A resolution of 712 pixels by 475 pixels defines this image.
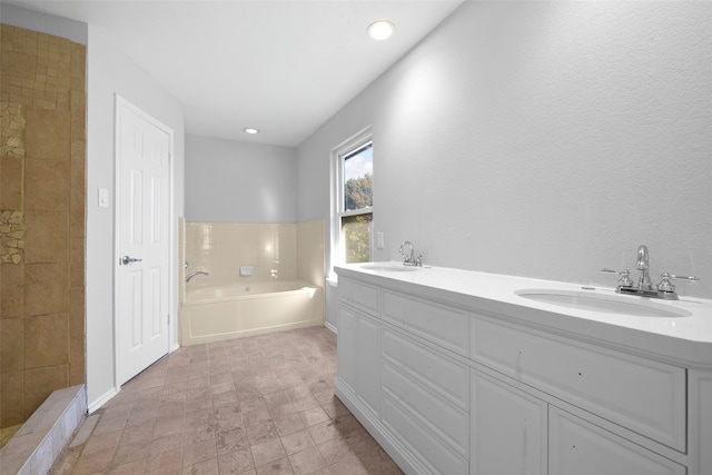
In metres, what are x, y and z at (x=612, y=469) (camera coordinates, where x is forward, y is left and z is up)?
(0.75, -0.63, -0.57)

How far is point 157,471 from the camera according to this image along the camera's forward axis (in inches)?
59.1

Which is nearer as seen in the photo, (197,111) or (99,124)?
(99,124)

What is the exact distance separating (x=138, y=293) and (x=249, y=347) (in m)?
1.14

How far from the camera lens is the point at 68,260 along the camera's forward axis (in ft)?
6.23

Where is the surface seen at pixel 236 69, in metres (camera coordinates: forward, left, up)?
(2.57, 1.00, 1.41)

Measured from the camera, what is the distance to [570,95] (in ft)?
4.40

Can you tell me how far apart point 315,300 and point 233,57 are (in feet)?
8.76

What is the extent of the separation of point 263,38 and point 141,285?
2173 millimetres

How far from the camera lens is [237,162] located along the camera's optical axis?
175 inches

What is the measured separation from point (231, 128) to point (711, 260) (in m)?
4.31

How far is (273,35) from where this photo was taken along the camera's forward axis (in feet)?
7.00

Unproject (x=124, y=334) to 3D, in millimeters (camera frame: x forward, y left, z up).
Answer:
(2326, 1761, -735)

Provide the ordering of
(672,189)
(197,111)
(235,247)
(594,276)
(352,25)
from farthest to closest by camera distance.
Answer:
(235,247) → (197,111) → (352,25) → (594,276) → (672,189)

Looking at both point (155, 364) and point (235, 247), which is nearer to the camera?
point (155, 364)

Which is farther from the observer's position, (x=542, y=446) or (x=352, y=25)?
(x=352, y=25)

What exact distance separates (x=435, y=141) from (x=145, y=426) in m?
2.55

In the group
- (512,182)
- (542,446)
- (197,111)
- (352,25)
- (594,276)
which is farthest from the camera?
(197,111)

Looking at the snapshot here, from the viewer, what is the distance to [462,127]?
6.08ft

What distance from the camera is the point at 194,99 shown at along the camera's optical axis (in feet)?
10.2

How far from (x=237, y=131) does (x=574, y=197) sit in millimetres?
3941

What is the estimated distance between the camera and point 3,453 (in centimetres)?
133

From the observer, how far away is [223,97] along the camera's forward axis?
3086mm
